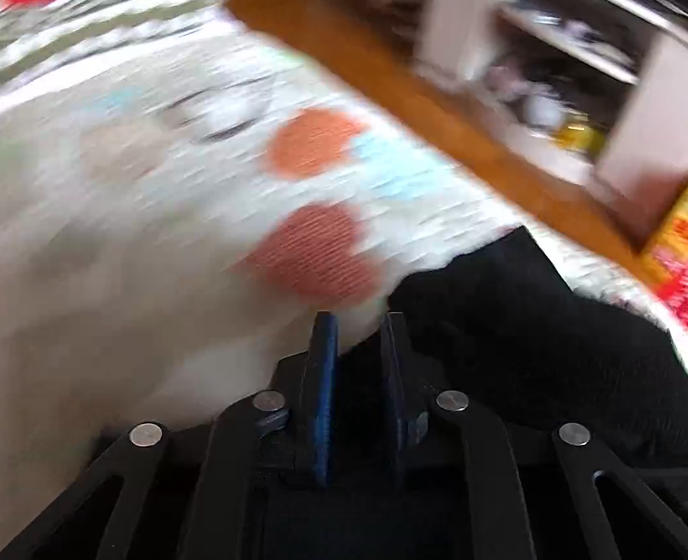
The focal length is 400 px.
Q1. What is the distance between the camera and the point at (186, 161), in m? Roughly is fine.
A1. Somewhere near 0.31 meters.

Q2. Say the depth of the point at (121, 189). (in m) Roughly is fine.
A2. Roughly 0.29 meters from the viewpoint.

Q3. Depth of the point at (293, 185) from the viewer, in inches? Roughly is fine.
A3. That's 12 inches.

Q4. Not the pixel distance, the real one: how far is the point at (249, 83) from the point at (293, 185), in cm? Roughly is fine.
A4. Looks like 18 centimeters.

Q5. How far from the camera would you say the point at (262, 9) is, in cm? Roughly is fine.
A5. Its depth is about 198 centimeters.

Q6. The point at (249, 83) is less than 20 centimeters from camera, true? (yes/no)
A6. No.

